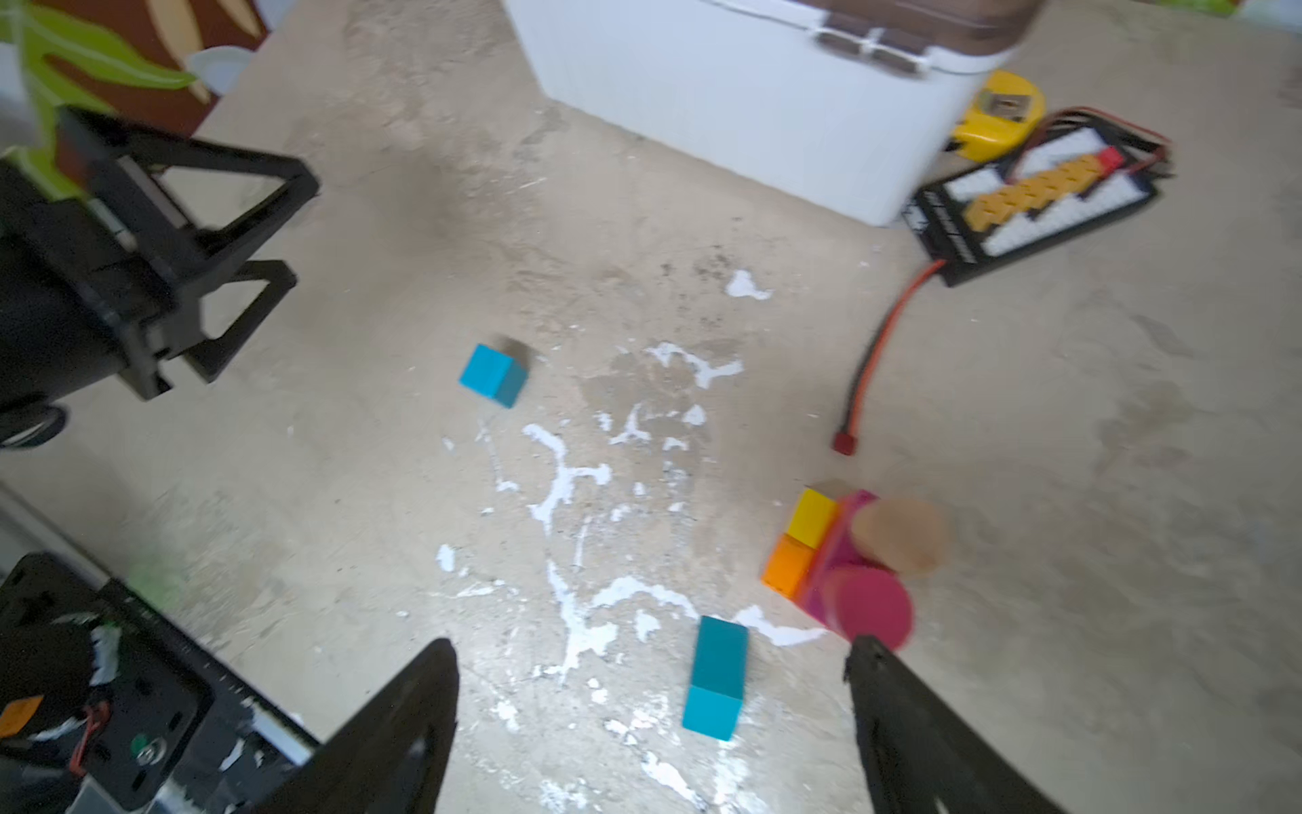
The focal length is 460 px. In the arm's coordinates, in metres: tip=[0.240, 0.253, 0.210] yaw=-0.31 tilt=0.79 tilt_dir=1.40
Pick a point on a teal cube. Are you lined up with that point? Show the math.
Teal cube: pixel (716, 693)
Going straight down, the gripper lands at: (690, 596)
Gap right in the picture ≈ 0.013 m
Gap up in the picture ≈ -0.043 m
Picture right, in the arm's axes = (cos(yaw), sin(yaw)) = (cos(-0.31), sin(-0.31)) = (0.952, -0.305)
Picture up, in the arm's axes = (-sin(yaw), cos(yaw)) = (0.305, 0.952)
Move = gap right × picture right + gap up × picture up = 0.013 × (0.952, -0.305) + (-0.043) × (0.305, 0.952) = (-0.001, -0.045) m
New position = tip + move = (0.240, 0.253) + (-0.001, -0.045) = (0.239, 0.208) m
Distance to move = √((-0.001)² + (-0.045)²) = 0.045 m
Lined up (within 0.02 m)? 0.045 ≥ 0.02, so no
